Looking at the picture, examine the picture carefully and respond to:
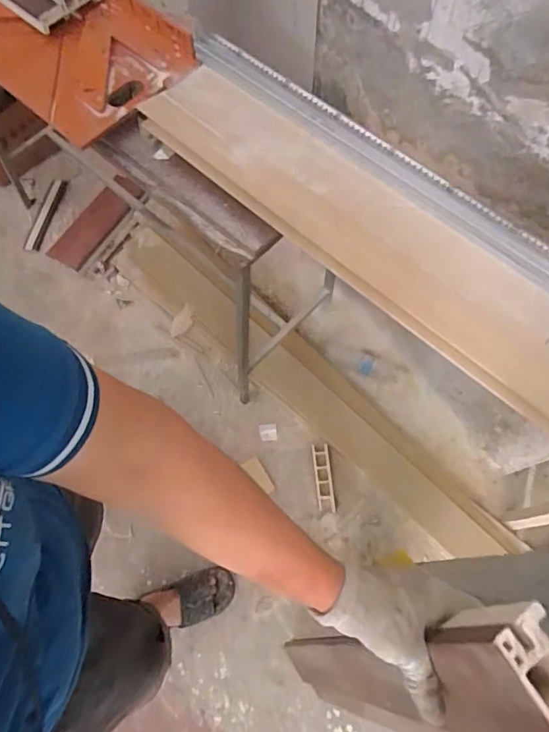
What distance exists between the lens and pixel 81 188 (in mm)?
1844

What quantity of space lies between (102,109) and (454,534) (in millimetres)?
1191

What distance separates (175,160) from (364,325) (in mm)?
707

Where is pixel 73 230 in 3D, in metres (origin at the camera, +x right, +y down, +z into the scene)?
(-0.650, -0.435, 1.649)

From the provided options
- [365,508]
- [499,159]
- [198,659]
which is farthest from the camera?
[365,508]

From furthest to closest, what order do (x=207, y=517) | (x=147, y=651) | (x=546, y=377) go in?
(x=147, y=651), (x=546, y=377), (x=207, y=517)

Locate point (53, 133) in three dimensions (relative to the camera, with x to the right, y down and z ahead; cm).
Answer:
(-70.3, -73.6, 161.9)

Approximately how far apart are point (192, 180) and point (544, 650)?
0.804 m

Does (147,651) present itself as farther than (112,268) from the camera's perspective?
No

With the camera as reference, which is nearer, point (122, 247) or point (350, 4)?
point (350, 4)

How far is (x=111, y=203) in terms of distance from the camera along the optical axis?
162.4cm

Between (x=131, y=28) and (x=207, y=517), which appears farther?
(x=131, y=28)

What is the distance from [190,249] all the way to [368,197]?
2.793ft

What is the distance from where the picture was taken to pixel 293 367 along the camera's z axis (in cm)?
147.2

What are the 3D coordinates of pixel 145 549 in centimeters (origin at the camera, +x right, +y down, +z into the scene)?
(-33.2, 47.6, 131.8)

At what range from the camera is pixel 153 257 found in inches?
61.07

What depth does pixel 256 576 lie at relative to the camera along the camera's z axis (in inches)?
15.74

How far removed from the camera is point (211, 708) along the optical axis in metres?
1.153

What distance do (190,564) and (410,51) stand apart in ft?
3.846

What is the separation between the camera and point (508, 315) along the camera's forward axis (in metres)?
0.648

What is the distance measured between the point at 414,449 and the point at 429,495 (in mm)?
122

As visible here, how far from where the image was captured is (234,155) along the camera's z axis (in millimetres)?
762

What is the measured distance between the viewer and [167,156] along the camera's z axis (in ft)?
2.911
